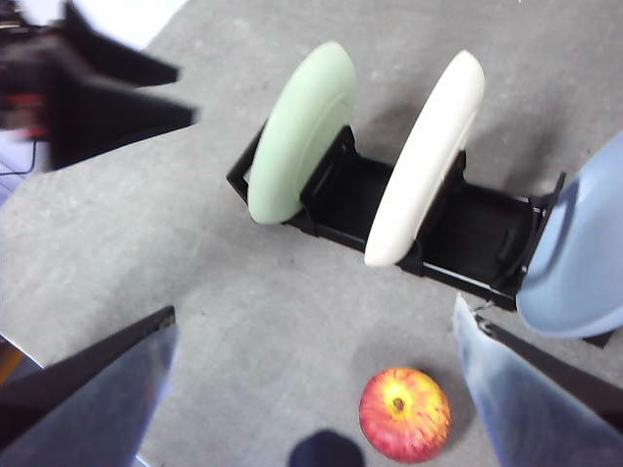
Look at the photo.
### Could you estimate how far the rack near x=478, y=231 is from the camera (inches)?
18 inches

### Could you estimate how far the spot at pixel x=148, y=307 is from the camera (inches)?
22 inches

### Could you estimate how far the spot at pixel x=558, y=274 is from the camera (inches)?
16 inches

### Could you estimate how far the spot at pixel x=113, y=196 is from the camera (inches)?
27 inches

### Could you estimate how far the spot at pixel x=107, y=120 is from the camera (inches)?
10 inches

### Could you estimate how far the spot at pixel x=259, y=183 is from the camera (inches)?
16 inches

